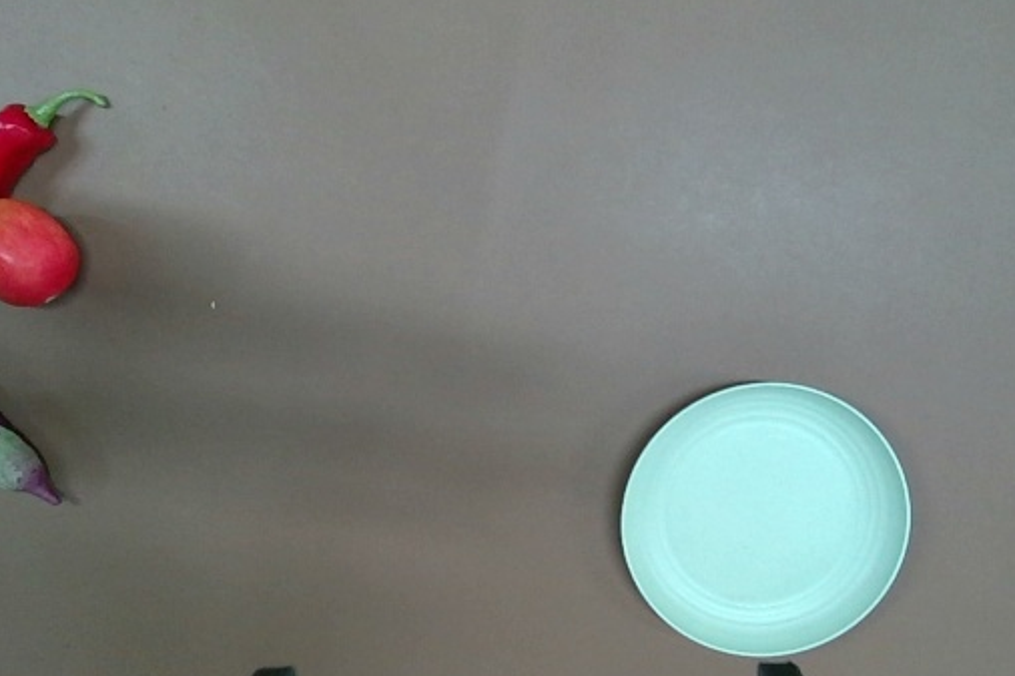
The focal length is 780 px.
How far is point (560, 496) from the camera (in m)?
0.63
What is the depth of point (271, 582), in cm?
65.9
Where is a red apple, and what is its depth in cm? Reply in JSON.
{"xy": [7, 243], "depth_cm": 55.2}
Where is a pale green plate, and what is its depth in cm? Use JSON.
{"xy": [765, 514], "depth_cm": 62.2}
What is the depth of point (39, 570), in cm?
66.6
